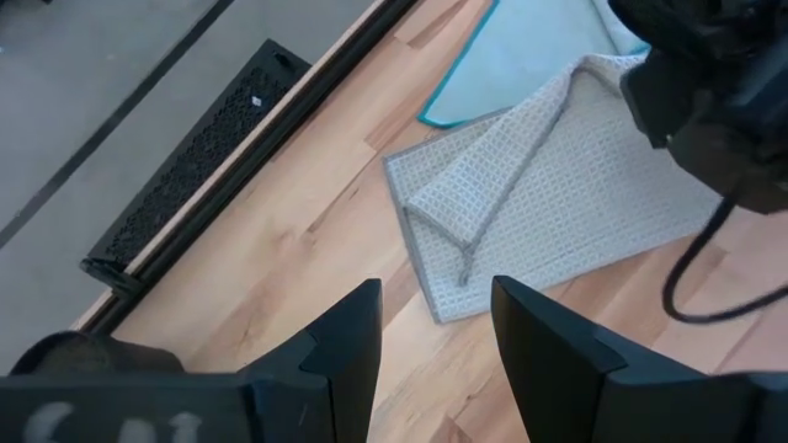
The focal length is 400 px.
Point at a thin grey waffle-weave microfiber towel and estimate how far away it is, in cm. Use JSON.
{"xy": [539, 195], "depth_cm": 37.5}
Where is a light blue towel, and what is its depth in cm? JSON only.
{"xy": [534, 35], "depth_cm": 41.8}
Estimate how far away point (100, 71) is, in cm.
177.9
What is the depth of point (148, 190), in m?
0.823
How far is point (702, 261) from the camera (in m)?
0.332
